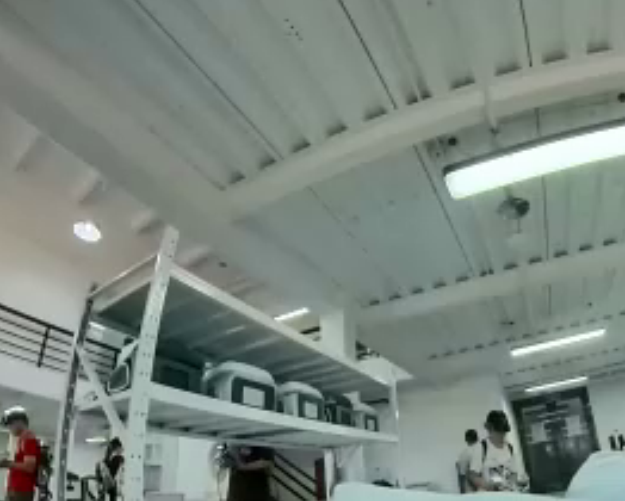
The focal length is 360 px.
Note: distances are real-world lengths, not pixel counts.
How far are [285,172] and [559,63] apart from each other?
1560 mm

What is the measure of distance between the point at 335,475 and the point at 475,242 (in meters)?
2.216

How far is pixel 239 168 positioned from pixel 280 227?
0.583 metres

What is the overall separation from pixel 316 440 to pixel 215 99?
1991 millimetres

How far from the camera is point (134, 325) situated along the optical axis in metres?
1.675

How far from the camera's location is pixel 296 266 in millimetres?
2969

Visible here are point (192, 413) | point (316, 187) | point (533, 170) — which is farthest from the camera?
point (316, 187)

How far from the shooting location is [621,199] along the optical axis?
2179 millimetres

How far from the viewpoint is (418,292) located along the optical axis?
136.55 inches

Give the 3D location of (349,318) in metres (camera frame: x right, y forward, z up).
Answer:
(0.331, 3.361, -0.629)

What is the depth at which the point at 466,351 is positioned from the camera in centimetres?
475.0

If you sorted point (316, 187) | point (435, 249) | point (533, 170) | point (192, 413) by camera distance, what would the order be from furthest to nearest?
1. point (435, 249)
2. point (316, 187)
3. point (533, 170)
4. point (192, 413)

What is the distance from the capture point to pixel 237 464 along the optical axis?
8.583 ft

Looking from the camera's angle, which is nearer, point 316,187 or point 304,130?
point 304,130

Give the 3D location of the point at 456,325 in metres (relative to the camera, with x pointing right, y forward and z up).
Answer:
(1.738, 4.090, -0.886)

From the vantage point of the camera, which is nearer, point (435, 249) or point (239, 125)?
point (239, 125)

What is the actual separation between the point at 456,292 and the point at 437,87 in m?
2.070

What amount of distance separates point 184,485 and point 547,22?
5.966 m

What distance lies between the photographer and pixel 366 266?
313.6 cm

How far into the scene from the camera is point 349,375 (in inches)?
91.40

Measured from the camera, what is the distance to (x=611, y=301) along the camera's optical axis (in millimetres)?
3478

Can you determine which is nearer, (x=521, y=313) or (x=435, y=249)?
(x=435, y=249)

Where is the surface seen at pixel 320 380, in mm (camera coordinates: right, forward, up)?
(29, 2428, -891)
